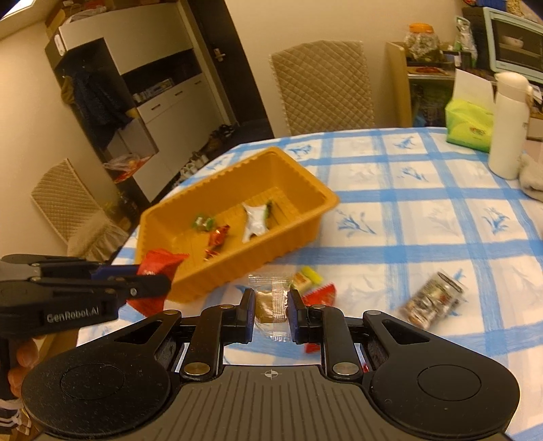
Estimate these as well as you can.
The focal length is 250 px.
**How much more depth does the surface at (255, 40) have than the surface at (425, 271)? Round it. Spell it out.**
eighty centimetres

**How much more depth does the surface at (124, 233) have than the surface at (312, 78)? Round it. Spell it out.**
fifty-six centimetres

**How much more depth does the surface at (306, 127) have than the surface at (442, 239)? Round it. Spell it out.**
eighty-six centimetres

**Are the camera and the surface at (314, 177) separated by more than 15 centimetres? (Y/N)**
Y

